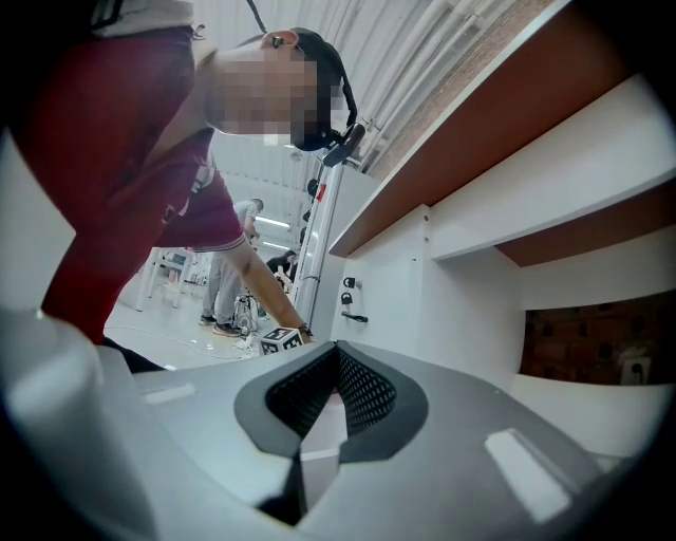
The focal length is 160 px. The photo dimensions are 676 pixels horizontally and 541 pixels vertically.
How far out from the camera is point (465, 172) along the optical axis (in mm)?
136

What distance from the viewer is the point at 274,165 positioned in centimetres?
286.4

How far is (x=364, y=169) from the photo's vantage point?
92.58 inches

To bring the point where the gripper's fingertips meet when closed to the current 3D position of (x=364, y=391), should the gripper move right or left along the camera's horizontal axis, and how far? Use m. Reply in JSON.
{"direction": "right", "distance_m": 0.021}

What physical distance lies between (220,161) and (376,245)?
437.2cm

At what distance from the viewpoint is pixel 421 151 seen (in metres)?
0.13

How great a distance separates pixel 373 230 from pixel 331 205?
0.70m

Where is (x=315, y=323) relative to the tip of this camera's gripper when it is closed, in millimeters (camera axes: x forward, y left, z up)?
(701, 118, -247)

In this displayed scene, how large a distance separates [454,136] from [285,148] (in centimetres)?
324.7

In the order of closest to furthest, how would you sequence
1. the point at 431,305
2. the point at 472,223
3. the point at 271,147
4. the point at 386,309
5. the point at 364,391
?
the point at 364,391
the point at 472,223
the point at 431,305
the point at 386,309
the point at 271,147

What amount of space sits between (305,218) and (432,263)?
2.25 meters

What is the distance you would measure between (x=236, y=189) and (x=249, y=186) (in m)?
0.57

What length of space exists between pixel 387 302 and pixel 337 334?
225 millimetres

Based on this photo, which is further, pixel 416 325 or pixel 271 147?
pixel 271 147

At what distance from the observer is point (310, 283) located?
2.723 ft

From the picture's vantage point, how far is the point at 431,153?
0.13 m

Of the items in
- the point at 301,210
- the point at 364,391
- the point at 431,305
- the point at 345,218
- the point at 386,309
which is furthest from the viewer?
the point at 301,210

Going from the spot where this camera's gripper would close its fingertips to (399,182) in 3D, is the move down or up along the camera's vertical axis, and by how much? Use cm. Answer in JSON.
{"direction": "up", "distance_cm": 15.8}

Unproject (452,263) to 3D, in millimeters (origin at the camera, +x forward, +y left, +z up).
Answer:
(170, -137, 4)

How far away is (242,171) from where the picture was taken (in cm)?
308.9

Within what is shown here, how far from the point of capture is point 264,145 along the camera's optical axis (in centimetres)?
235.8

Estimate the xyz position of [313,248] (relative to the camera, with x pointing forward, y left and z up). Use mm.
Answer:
(959, 158, 109)

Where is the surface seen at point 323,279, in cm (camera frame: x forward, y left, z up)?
(85.7, 8.3, -6.9)

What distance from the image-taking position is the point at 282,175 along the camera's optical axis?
316.2 cm

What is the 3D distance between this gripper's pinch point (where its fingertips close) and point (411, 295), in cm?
12.5

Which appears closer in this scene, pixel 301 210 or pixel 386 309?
pixel 386 309
